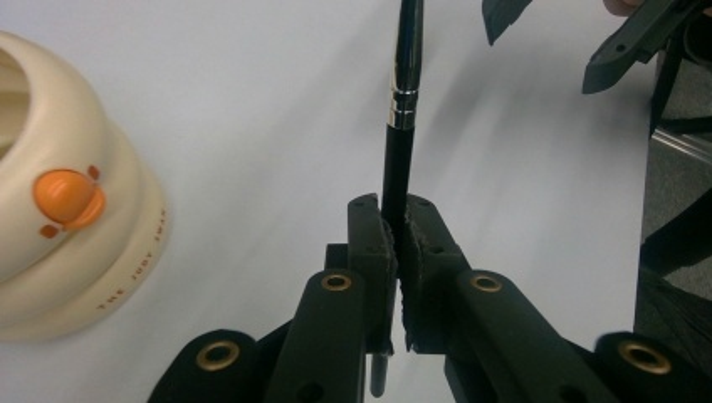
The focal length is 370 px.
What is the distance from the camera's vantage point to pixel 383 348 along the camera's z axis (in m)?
0.081

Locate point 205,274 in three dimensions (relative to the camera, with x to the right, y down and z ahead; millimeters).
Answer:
(-81, 39, 195)

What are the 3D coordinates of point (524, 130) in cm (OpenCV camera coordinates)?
(12.7, -5.4, 27.4)

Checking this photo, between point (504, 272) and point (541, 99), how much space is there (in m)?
0.155

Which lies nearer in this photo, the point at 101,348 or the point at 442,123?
the point at 101,348

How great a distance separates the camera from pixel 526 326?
0.196ft

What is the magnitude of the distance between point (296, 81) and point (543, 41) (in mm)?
225

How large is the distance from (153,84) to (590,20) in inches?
15.20

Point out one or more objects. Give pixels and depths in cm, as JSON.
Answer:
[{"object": "slim black pen", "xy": [403, 109], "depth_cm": 8.5}]

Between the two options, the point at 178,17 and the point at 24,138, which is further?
the point at 178,17

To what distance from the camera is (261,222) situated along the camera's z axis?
213 millimetres

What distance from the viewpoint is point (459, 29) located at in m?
0.315

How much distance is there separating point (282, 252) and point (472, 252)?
11.4 cm

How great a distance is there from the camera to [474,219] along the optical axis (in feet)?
0.767

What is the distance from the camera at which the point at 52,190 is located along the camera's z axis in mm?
110

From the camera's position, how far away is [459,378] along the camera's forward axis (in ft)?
0.231

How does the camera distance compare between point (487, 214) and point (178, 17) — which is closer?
point (487, 214)

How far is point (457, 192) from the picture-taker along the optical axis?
0.241 metres
